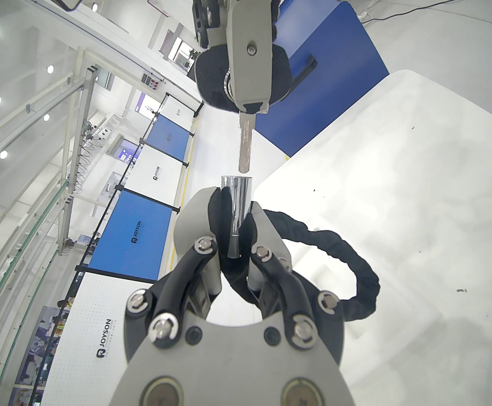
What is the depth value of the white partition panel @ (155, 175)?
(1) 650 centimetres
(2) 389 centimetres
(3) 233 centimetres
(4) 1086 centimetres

(2) 389 centimetres

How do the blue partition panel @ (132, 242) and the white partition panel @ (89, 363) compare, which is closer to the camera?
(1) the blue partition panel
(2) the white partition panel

(2) the white partition panel

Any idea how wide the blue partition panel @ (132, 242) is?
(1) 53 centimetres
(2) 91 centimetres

(2) 91 centimetres

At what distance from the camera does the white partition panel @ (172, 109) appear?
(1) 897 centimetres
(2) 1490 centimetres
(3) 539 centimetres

(3) 539 centimetres

